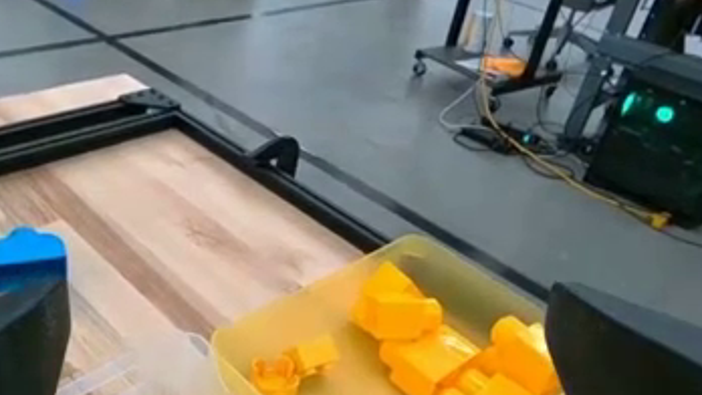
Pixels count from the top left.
> Give me the depth of point [105, 313]. (in centimeters)
53.5 cm
> depth from camera for the tray @ [271, 341]
(in centimeters)
50.5 cm
> Estimate depth: point [676, 117]. (in centimeters)
279.6 cm
> Tell me the distance from the camera to point [400, 367]. (in centimeters)
53.5 cm
> Which is nearer in depth, point [525, 299] or point [394, 97]?
Point [525, 299]
> How far away from the viewer does point [404, 83] sit (centimeters)?
363.8 cm
